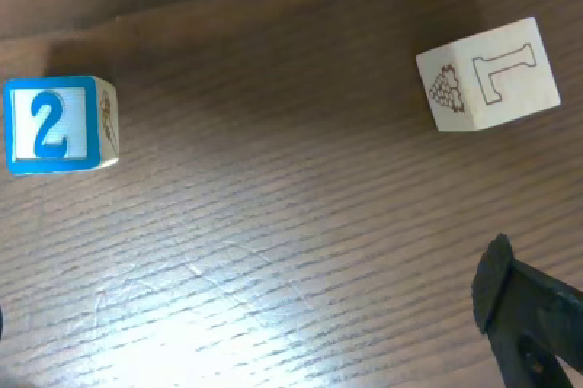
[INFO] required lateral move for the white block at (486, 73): Right
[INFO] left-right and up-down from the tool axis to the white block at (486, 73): 8.4 centimeters right, 2.7 centimeters up
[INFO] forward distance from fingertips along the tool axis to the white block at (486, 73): 7.7 centimeters
